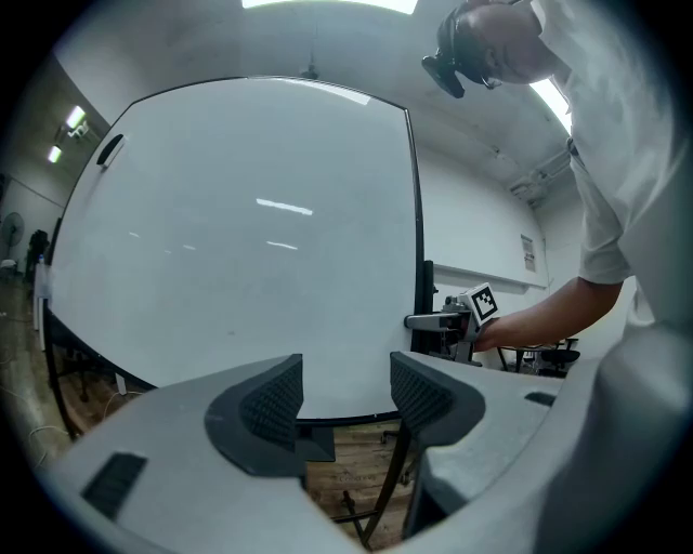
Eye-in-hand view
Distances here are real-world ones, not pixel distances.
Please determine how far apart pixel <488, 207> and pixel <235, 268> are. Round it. 292cm
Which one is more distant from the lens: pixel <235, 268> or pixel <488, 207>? Pixel <488, 207>
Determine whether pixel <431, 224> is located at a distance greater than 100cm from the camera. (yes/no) Yes
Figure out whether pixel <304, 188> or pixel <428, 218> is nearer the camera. Pixel <304, 188>
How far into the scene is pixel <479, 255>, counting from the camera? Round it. 169cm
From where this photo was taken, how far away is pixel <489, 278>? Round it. 173cm
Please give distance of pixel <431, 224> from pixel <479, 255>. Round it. 76cm
